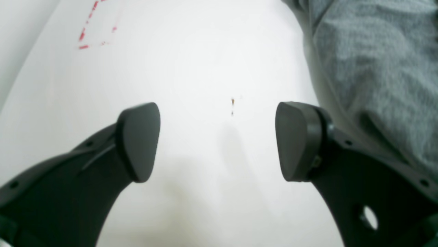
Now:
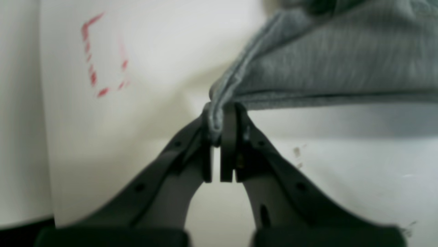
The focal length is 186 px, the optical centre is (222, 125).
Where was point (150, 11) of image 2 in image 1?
out of view
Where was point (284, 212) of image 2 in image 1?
on the gripper
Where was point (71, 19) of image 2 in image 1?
out of view
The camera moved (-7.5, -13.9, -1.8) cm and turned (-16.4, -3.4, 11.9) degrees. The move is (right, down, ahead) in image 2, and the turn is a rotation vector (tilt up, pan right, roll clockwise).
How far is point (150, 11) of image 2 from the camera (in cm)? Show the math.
In image 1: out of view, so can't triangulate
Depth ≈ 30.8 cm
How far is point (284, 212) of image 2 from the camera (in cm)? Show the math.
In image 1: it moves with the camera, so can't triangulate
Depth ≈ 6.1 cm
